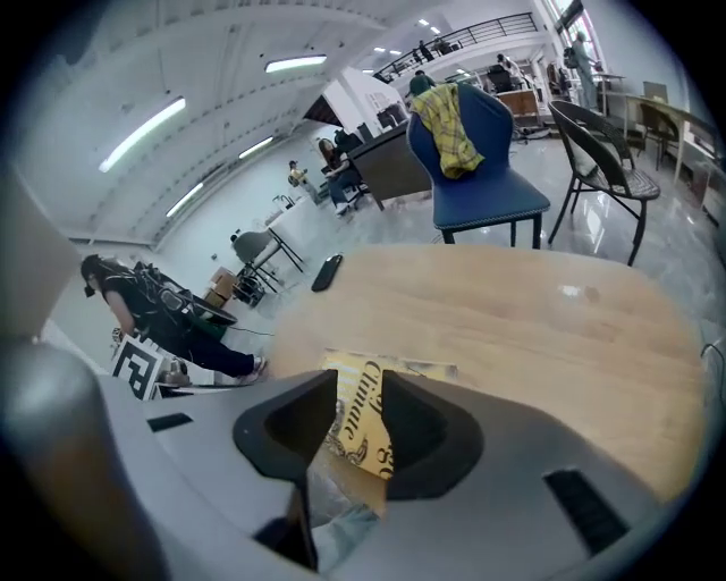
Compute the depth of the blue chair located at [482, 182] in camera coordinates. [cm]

about 52.4 centimetres

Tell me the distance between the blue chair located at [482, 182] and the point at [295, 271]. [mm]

about 2099 millimetres

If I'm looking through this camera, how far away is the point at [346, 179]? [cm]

about 226.0 centimetres

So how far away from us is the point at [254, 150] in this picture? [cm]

about 346.2 centimetres

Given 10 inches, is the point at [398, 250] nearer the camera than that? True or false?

false

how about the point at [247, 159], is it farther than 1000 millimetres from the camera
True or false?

true

